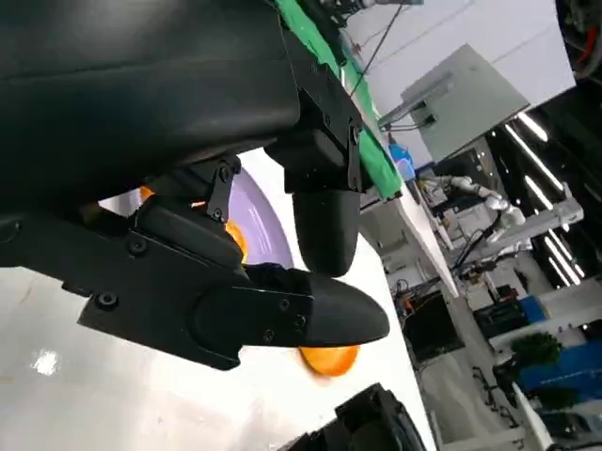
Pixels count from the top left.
> For my depth test, please say which of pixel (499, 101) and pixel (552, 56) is the farther object.
pixel (552, 56)
> What's the depth to the plate at (256, 226)? Round it.
around 0.4 m
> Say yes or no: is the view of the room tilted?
Yes, the room appears tilted in the photo.
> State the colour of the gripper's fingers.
The gripper's fingers are black.
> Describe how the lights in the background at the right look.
They appear as bright, glowing white strips against a dark ceiling.
> Quick one: depth of pixel (427, 271)? Round it.
around 2.3 m
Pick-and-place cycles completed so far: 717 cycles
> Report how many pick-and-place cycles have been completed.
717 cycles
